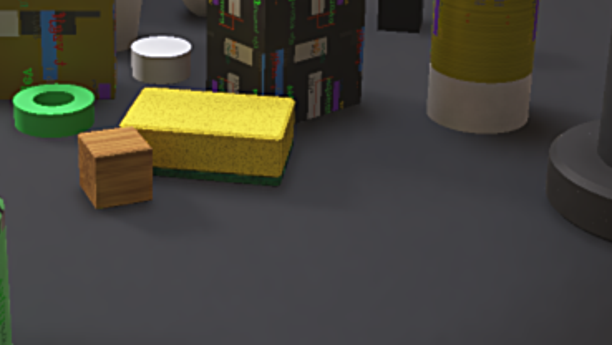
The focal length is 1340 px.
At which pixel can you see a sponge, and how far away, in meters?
(214, 135), 0.904 meters

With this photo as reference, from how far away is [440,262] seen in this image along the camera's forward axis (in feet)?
2.717

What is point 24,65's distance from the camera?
102.9 cm

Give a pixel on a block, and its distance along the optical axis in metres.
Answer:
(115, 168), 0.866 metres

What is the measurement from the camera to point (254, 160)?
90.8 cm

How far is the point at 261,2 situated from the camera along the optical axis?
0.955 meters
